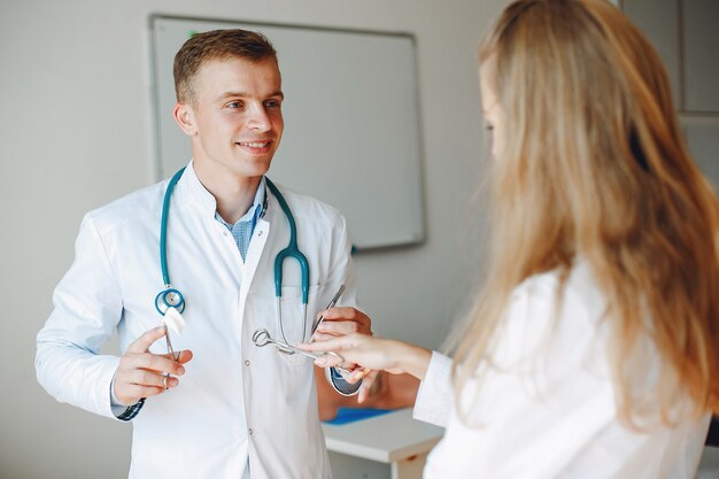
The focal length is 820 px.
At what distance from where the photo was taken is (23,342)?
282 centimetres

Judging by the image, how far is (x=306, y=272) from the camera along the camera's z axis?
1750mm

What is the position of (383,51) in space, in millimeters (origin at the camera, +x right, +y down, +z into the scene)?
(111, -889, 3861)

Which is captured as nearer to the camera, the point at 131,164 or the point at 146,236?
the point at 146,236

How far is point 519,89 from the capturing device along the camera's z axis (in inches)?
39.6

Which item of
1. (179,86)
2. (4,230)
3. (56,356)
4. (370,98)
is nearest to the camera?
(56,356)

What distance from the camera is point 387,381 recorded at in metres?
3.04

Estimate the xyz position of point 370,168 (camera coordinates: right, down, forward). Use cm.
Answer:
(5, -33, 380)

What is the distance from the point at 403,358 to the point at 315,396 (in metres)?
0.44

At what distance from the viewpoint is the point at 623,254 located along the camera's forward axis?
0.96 m

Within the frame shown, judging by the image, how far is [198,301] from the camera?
1.65 meters

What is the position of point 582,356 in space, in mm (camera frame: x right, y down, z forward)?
(259, 136, 947)

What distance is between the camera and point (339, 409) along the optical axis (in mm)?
3012

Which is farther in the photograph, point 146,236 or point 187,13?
point 187,13

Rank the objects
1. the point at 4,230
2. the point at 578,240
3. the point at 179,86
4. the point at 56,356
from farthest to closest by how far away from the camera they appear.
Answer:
1. the point at 4,230
2. the point at 179,86
3. the point at 56,356
4. the point at 578,240

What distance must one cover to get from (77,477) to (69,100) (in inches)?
53.1

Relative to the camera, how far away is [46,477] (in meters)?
2.85

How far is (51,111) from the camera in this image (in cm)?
288

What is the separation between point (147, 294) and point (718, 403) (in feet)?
3.50

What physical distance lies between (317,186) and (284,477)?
2059 millimetres

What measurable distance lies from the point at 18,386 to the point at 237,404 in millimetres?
1513

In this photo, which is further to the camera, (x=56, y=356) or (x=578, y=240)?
(x=56, y=356)

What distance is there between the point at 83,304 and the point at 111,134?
1546 mm
